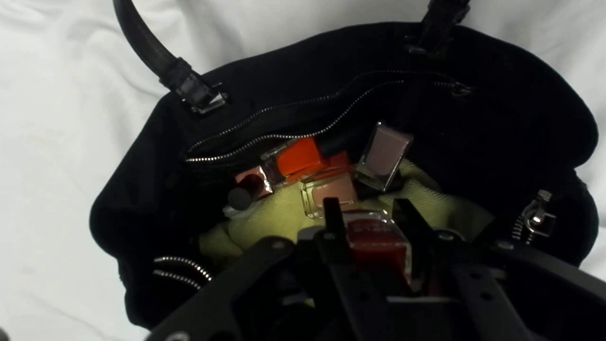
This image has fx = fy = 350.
Q1. Which side should I shove the bag @ <428, 77> from, right or left, so it slides out of the frame across the more distant side edge?
A1. right

Q2. Which way, right or left, is the wrong direction to pan the camera to centre the bag @ <428, 77>?
A2. left

